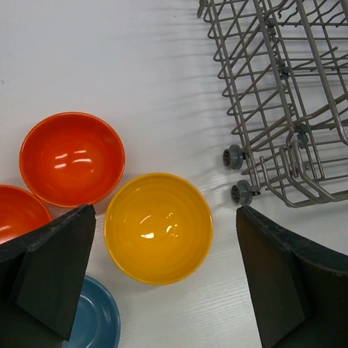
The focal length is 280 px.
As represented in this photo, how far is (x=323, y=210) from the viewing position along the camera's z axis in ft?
1.392

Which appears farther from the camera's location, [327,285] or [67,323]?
[67,323]

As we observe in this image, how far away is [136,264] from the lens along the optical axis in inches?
12.41

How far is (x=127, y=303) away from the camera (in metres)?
0.332

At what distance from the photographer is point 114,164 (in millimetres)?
335

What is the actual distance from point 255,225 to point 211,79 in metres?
0.368

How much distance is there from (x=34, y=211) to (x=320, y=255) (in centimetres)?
29.2

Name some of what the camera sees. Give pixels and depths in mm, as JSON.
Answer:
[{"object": "red-orange bowl", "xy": [72, 159], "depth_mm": 337}, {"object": "blue bowl", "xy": [96, 319], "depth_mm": 311}, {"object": "table", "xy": [125, 59], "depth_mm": 416}]

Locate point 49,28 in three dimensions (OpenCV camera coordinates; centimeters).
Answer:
(-17.7, -20.5, 40.2)

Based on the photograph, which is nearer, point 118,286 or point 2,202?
point 2,202

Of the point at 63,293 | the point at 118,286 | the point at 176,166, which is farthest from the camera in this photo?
the point at 176,166

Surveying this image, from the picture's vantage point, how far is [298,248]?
0.278 feet

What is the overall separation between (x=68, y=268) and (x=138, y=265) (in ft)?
0.703

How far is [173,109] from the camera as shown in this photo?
16.19 inches

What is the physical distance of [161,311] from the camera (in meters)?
0.338

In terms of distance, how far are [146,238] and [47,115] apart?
0.672 feet

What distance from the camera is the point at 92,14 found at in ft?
1.389

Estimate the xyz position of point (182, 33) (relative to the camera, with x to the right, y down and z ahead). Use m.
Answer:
(0.013, -0.222, 0.450)
